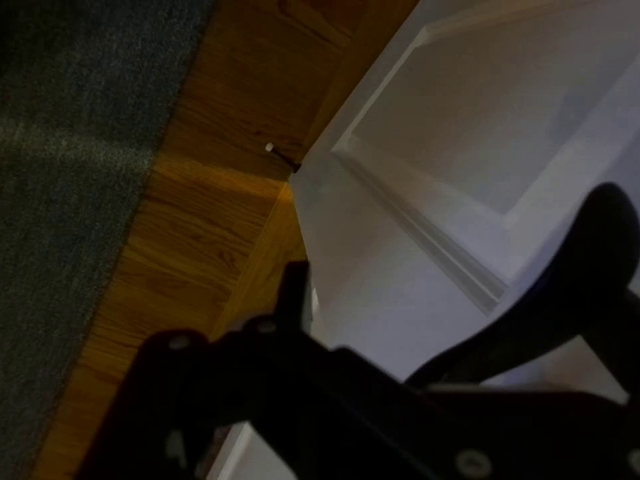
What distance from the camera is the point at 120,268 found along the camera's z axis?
3.530 ft

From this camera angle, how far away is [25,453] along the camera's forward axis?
117.3cm

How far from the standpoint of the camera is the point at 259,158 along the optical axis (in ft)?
3.437

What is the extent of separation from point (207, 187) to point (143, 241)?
7.03 inches

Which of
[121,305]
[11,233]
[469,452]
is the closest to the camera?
[469,452]

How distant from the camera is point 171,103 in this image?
98.9 cm

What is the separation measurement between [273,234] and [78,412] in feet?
2.000

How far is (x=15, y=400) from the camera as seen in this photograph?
1.128 meters

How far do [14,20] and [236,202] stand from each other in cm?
50.2

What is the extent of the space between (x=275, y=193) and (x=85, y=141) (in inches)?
14.94

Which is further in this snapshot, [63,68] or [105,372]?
[105,372]

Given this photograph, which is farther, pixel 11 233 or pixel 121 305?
pixel 121 305

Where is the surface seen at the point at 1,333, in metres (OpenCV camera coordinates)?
(-0.666, 0.196, 1.078)

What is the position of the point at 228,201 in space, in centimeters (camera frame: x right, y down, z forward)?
(-19.5, -8.2, 106.6)

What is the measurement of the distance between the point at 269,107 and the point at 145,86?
0.238 m

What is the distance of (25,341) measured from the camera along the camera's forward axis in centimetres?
109.1

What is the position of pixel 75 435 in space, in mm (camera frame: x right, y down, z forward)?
(-566, 455, 1179)

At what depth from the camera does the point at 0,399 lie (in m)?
1.124

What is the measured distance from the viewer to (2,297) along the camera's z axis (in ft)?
3.465

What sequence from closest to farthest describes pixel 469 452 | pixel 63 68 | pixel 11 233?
pixel 469 452 < pixel 63 68 < pixel 11 233

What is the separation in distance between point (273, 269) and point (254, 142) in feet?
0.942

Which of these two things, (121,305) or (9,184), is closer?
(9,184)

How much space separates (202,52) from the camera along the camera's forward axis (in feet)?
3.189
